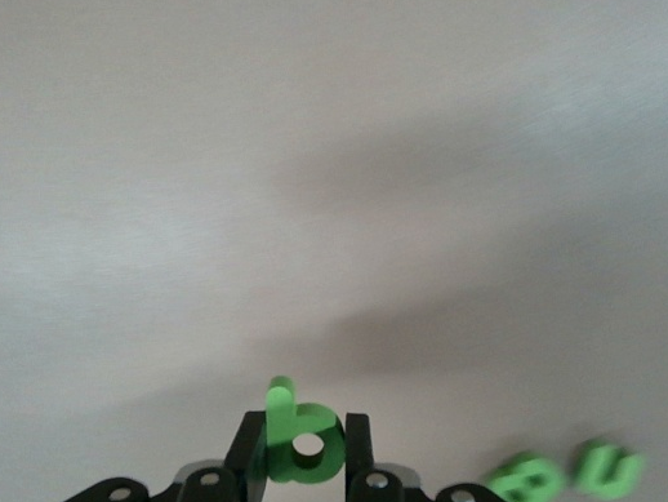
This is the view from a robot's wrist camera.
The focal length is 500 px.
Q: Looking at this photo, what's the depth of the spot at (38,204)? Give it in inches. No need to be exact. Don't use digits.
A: Nine inches
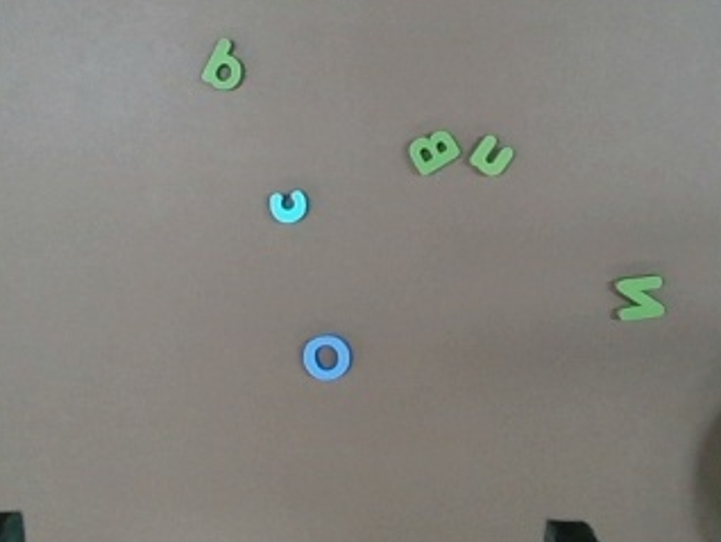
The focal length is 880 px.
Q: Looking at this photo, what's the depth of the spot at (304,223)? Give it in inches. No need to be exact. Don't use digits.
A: Twenty-four inches
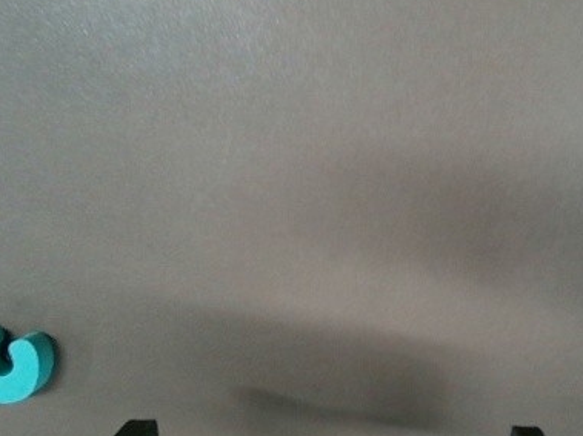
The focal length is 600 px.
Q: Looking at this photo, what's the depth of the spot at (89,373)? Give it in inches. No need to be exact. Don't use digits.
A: Seven inches
